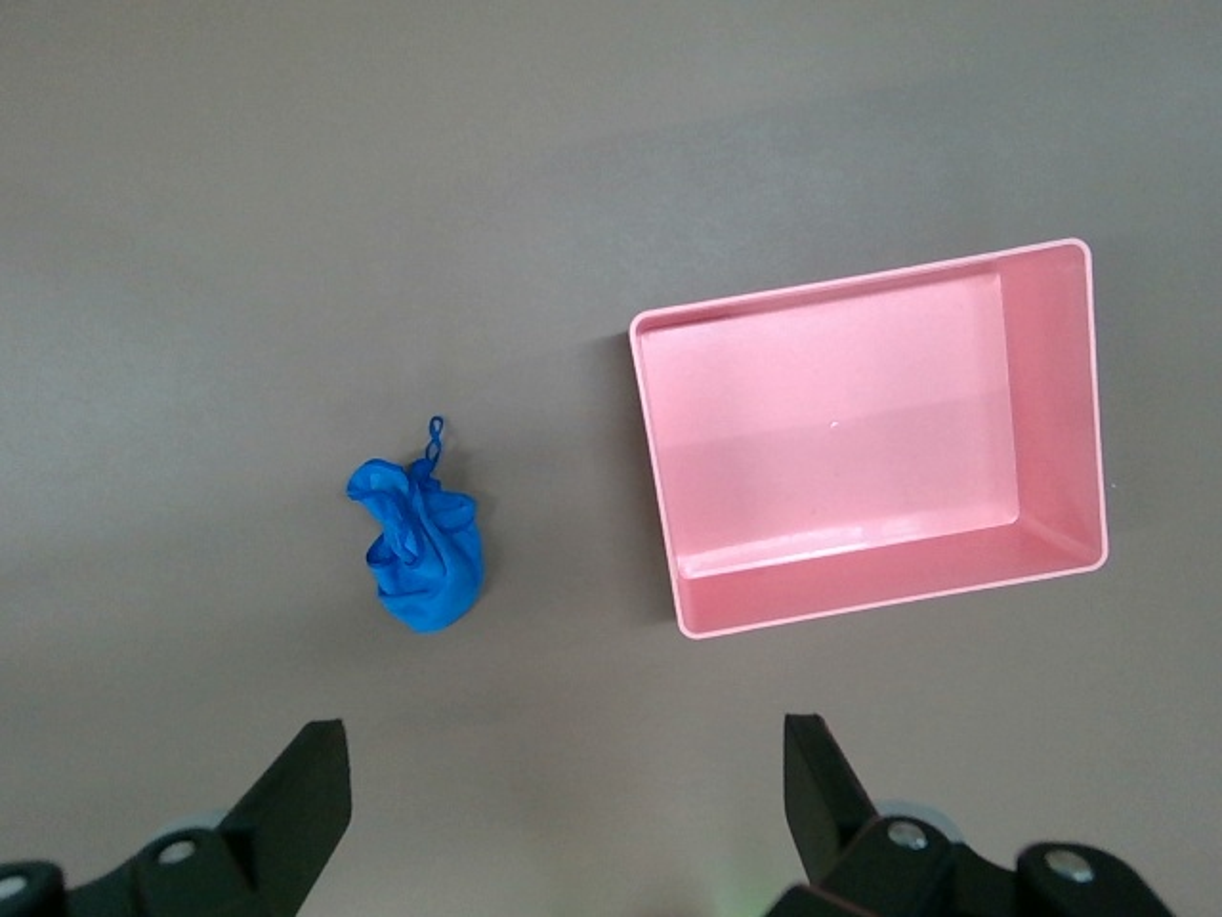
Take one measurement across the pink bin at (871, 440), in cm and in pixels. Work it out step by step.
Actual size ≈ 34.0 cm
Edges: (656, 477), (1096, 402)
Size in pixels = √((1096 - 656)² + (477 - 402)²) = 446 px
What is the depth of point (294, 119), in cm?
58.0
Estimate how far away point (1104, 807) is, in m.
0.698
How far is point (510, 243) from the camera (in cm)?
59.9
